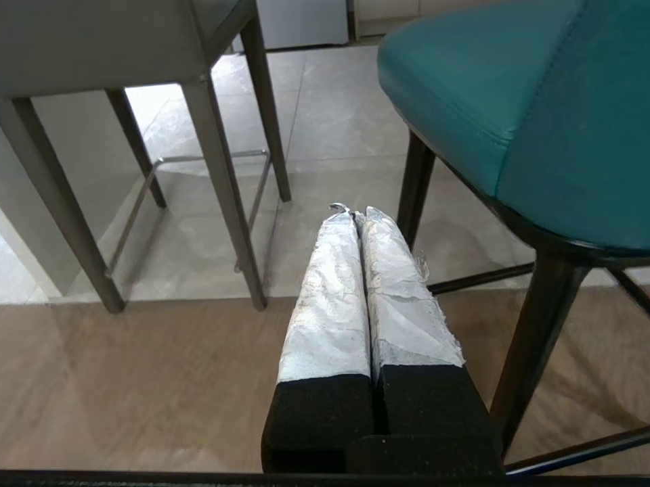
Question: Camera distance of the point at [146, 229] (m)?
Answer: About 1.219m

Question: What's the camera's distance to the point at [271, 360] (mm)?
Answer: About 878mm

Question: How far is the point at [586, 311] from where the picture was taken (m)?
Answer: About 0.900m

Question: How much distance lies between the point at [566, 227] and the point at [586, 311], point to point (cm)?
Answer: About 72.6cm

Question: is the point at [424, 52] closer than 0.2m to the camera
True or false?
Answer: False

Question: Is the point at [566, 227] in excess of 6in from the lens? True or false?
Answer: True

